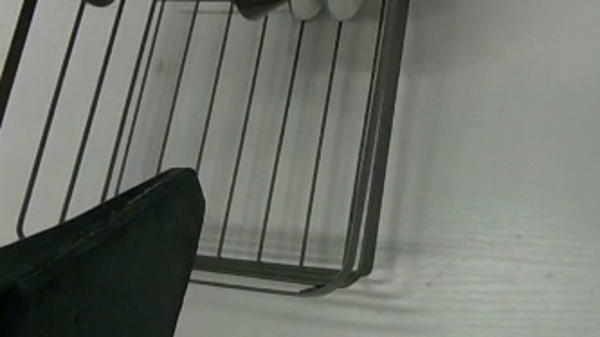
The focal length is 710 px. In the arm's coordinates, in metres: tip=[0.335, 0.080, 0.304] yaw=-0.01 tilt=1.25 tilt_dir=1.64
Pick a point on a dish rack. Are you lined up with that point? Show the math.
Dish rack: pixel (152, 81)
Spot straight below the gripper: (546, 303)
Error right in the picture ≈ -0.290 m
Error up in the picture ≈ 0.172 m
Picture right, in the arm's axes = (cos(yaw), sin(yaw)) = (cos(-0.01), sin(-0.01)) = (1.000, -0.010)
Picture up, in the arm's axes = (-sin(yaw), cos(yaw)) = (0.010, 1.000)
Move = error right × picture right + error up × picture up = -0.290 × (1.000, -0.010) + 0.172 × (0.010, 1.000) = (-0.288, 0.175) m
New position = tip + move = (0.335, 0.080) + (-0.288, 0.175) = (0.047, 0.255) m
Distance to move = √((-0.288)² + 0.175²) = 0.337 m
Lined up (within 0.02 m)? 0.337 ≥ 0.02, so no
